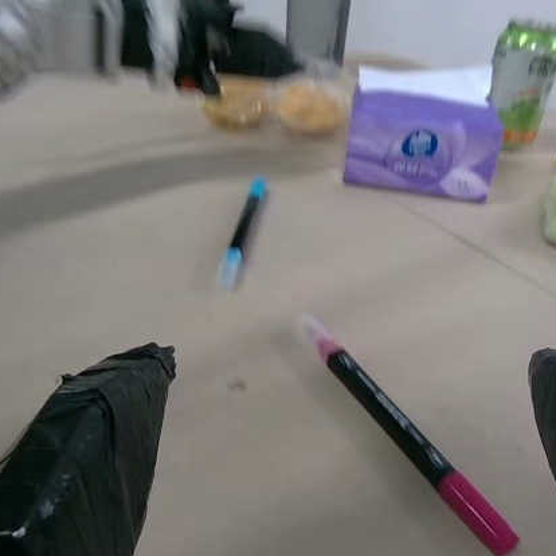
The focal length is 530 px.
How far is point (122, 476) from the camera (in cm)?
7.4
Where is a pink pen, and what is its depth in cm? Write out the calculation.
Pixel: (403, 430)
Opposite edges: (306, 328), (511, 550)
Span in the image = √((511 − 306)² + (550 − 328)²) = 302 px
Real span ≈ 13.7 cm
Distance from the camera = focal length × real span / span in the image = 530 × 13.7 / 302 = 24.0 cm
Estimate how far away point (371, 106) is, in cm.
40.0
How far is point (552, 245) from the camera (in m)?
0.371
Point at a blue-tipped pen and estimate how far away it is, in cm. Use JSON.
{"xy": [242, 228], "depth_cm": 34.2}
